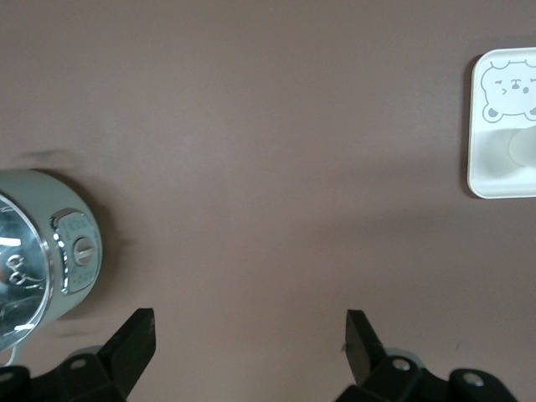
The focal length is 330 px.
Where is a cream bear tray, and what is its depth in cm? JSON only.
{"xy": [494, 171], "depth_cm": 50.6}
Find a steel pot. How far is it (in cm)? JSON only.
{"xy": [42, 251], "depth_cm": 40.8}
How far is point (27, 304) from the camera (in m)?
0.494
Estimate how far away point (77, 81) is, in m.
0.509
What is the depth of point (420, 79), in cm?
49.3
